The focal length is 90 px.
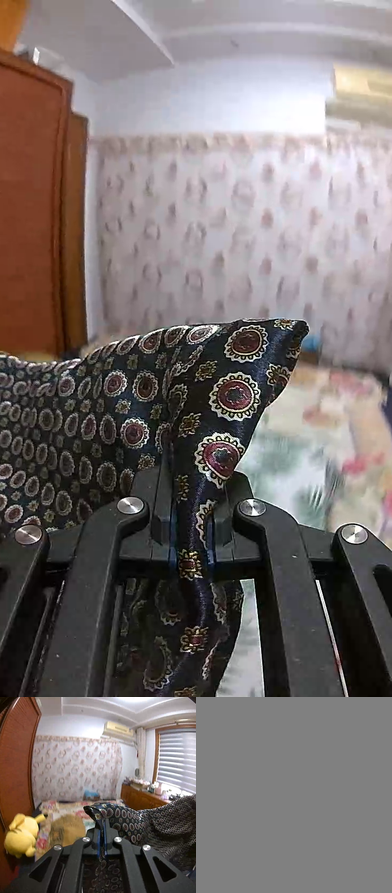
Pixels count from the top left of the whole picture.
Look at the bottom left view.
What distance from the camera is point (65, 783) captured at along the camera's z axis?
6.792 ft

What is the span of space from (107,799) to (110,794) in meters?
0.15

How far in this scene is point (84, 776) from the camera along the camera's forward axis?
219.2 cm

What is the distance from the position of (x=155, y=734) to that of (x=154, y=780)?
4.090 feet

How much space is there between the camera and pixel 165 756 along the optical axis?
1.61 metres

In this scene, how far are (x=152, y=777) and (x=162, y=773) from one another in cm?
27.7

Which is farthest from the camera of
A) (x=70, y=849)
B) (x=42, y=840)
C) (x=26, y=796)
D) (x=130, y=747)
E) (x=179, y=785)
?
(x=130, y=747)

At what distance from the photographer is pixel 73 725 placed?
5.613ft

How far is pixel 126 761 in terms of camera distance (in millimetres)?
2421

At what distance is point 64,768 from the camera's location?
6.482 ft

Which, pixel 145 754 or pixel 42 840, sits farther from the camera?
pixel 145 754

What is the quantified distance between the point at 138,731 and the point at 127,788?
1.70m

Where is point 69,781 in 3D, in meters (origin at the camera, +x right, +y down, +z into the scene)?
(-0.680, -0.304, 2.096)

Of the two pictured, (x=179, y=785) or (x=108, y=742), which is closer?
(x=179, y=785)

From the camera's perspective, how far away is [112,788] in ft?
8.12

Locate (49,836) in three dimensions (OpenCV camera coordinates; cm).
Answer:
(-23.1, 19.3, 36.4)

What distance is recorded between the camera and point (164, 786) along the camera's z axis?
161.0 cm
